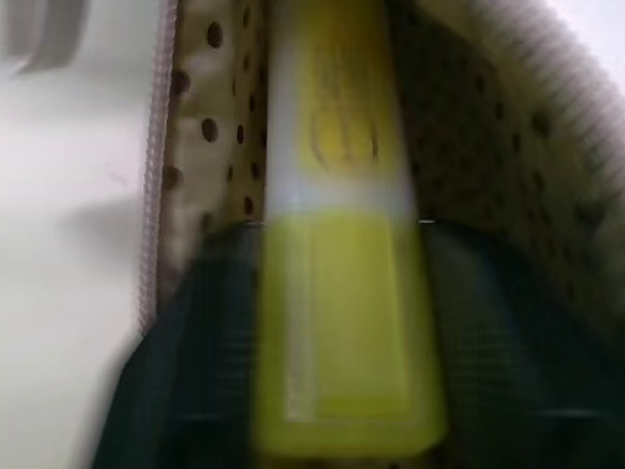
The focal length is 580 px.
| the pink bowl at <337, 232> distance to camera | not in the image |
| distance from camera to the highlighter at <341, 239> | 8.8 centimetres |
